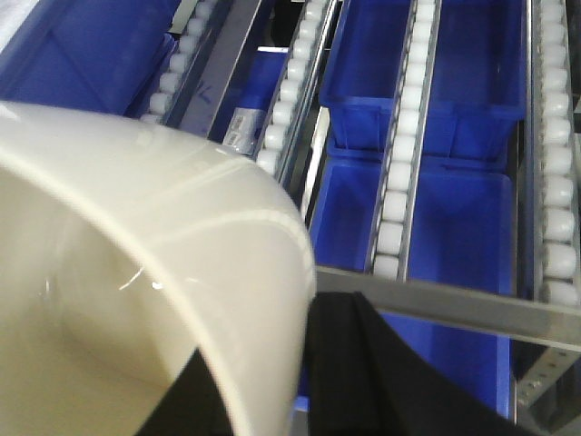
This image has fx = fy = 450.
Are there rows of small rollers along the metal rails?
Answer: Yes, there are
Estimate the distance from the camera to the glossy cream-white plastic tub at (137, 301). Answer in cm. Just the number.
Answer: 18
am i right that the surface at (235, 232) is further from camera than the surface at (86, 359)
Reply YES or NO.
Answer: NO
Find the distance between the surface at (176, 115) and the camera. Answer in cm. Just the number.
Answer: 57
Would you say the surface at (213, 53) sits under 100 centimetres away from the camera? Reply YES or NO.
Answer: YES
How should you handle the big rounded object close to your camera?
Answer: Grip its rim gently, without squeezing hard
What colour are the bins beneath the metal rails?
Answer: Dark blue
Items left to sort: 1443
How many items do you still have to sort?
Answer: I still have 1443 items to sort.
